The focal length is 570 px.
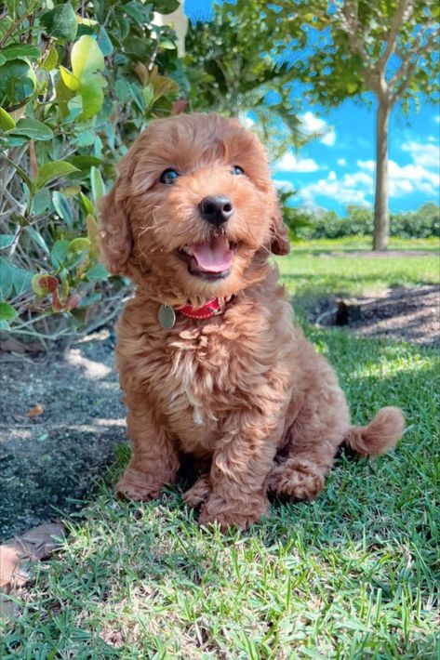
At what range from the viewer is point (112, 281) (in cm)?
405

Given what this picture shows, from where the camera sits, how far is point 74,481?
2.82 metres

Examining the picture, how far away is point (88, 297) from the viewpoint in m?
4.21

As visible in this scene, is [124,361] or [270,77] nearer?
[124,361]

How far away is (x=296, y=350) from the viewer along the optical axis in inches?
102

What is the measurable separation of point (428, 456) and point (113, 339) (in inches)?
119

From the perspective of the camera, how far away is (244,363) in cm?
228

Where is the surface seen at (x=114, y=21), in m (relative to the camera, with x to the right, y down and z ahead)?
(-0.66, -1.93, 3.55)

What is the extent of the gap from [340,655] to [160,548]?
2.71 ft

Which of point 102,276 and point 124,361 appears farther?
point 102,276

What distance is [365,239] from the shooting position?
85.3 ft

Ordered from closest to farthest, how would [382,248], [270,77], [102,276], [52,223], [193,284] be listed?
[193,284] → [102,276] → [52,223] → [270,77] → [382,248]

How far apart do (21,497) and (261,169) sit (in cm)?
184

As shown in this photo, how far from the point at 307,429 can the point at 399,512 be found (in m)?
0.54

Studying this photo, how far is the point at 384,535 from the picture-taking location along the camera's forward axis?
218 centimetres

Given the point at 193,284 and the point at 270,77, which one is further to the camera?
the point at 270,77

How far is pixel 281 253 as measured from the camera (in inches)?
100

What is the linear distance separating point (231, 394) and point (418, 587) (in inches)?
37.3

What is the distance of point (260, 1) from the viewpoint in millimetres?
11461

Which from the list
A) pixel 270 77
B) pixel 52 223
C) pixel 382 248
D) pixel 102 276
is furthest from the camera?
pixel 382 248

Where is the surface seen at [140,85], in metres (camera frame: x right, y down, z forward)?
(-0.56, -1.73, 4.02)

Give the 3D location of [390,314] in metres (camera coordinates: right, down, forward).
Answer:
(1.84, -0.17, 6.14)

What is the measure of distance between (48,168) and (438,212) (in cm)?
2819
